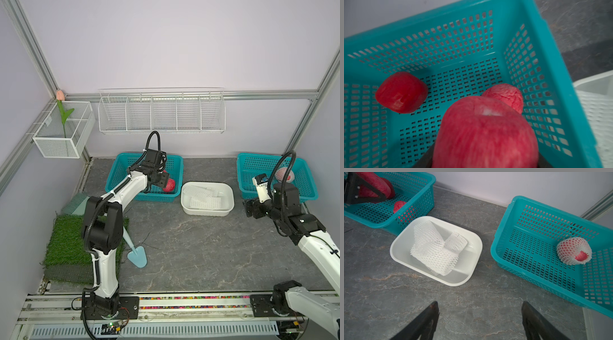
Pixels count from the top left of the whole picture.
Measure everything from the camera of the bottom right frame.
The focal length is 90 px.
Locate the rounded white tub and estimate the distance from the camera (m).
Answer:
(392, 250), 0.259 m

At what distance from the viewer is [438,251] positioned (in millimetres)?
258

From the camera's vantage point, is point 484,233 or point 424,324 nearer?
point 424,324

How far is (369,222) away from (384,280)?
156 mm

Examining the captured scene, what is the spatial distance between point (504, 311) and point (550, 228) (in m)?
0.332

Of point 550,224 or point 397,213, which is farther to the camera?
point 550,224

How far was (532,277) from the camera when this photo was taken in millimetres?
213

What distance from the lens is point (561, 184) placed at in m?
0.352

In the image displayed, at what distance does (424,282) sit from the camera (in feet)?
0.957

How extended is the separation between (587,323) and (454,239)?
465 millimetres

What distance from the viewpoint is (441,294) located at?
28.1 centimetres

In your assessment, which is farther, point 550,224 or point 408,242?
point 550,224

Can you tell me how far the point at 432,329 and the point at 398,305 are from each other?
0.262 meters

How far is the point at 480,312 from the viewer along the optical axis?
26.9 cm

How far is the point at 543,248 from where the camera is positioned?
14.77 inches

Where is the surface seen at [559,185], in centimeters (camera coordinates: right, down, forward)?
(30.2, -24.2, 35.6)

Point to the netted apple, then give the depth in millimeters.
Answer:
[572, 250], 298 millimeters

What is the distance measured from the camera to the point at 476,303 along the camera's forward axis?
0.277 m

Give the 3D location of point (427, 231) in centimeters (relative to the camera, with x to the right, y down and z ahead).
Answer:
(-15.6, -6.4, 28.5)
